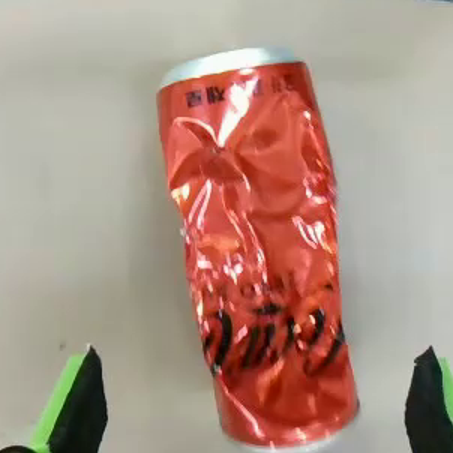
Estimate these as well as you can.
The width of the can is 5 cm.
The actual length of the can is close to 13 cm.
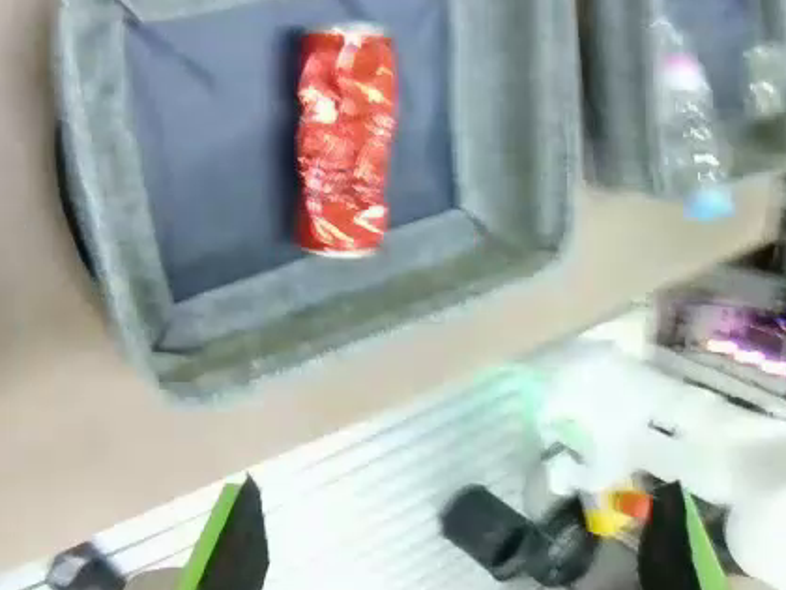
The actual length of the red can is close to 13 cm.
